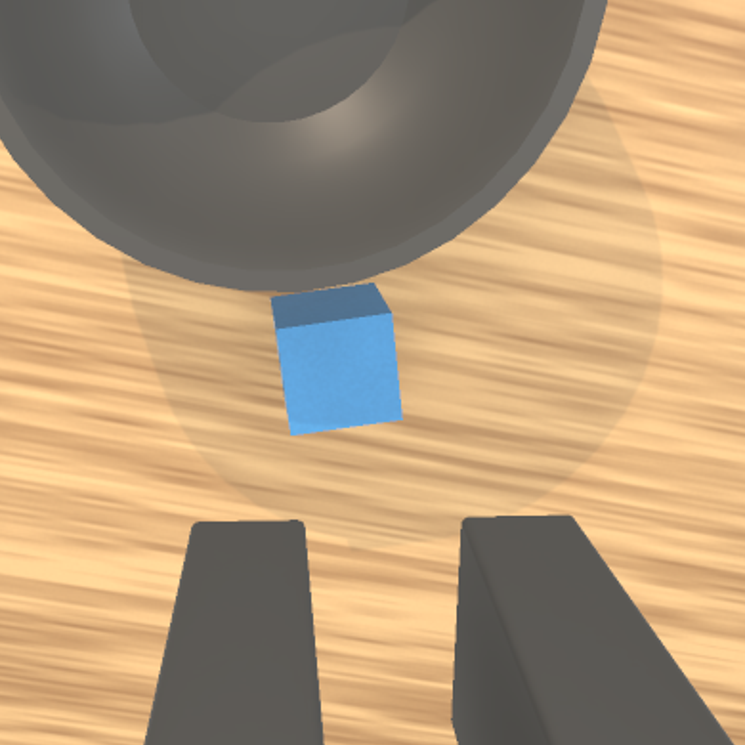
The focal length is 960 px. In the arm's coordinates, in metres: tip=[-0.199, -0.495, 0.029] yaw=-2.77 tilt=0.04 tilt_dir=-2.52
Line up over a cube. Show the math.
Cube: at (337, 358)
Where the gripper would land: (312, 370)
Error right in the image ≈ 0.003 m
Error up in the image ≈ 0.002 m
Image right, in the arm's axes = (cos(yaw), sin(yaw)) = (cos(-2.77), sin(-2.77)) = (-0.932, -0.363)
Image up, in the arm's axes = (-sin(yaw), cos(yaw)) = (0.363, -0.932)
Move = error right × image right + error up × image up = 0.003 × (-0.932, -0.363) + 0.002 × (0.363, -0.932) = (-0.002, -0.003) m
Goal = tip + move = (-0.199, -0.495) + (-0.002, -0.003) = (-0.201, -0.498) m
Distance to move = √((-0.002)² + (-0.003)²) = 0.004 m
Lined up before the move (within 0.02 m)? 0.004 < 0.02, so yes
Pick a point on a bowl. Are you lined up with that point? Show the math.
Bowl: at (276, 42)
Where the gripper would land: (312, 370)
Error right in the image ≈ -0.005 m
Error up in the image ≈ 0.050 m
Image right, in the arm's axes = (cos(yaw), sin(yaw)) = (cos(-2.77), sin(-2.77)) = (-0.932, -0.363)
Image up, in the arm's axes = (-sin(yaw), cos(yaw)) = (0.363, -0.932)
Move = error right × image right + error up × image up = -0.005 × (-0.932, -0.363) + 0.050 × (0.363, -0.932) = (0.023, -0.045) m
Goal = tip + move = (-0.199, -0.495) + (0.023, -0.045) = (-0.176, -0.540) m
Distance to move = √(0.023² + (-0.045)²) = 0.051 m
Lined up (within 0.02 m)? 0.051 ≥ 0.02, so no
